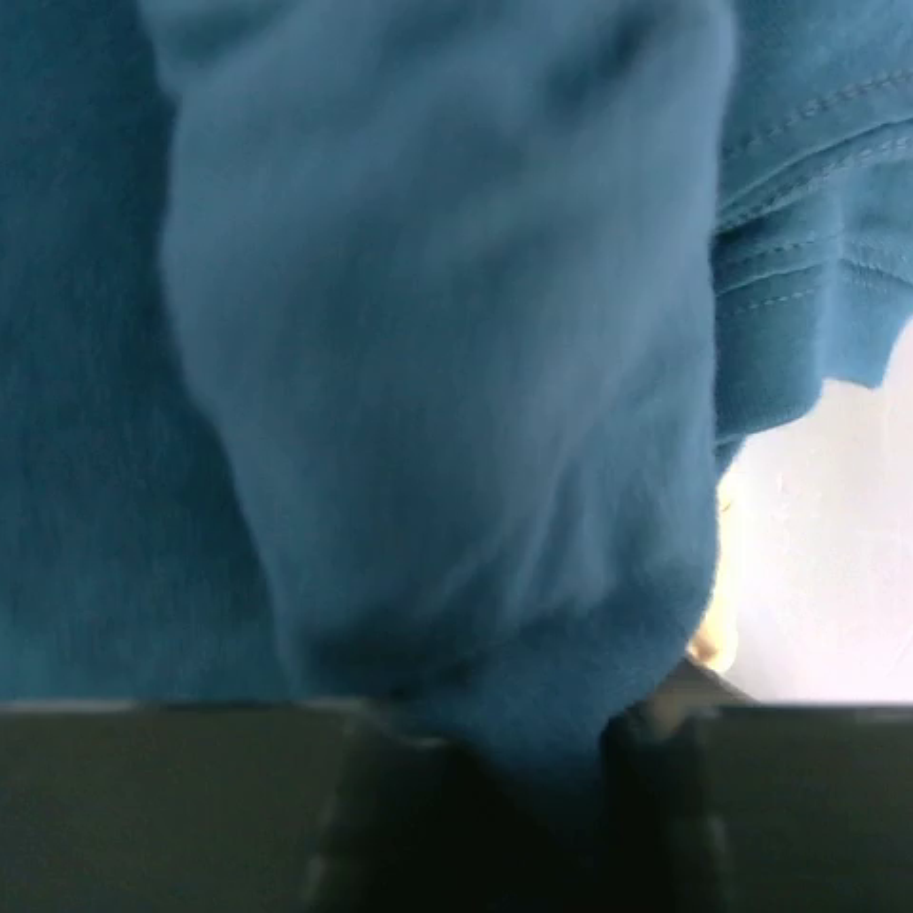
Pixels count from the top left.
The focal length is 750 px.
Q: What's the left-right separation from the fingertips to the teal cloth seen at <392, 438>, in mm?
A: left 17
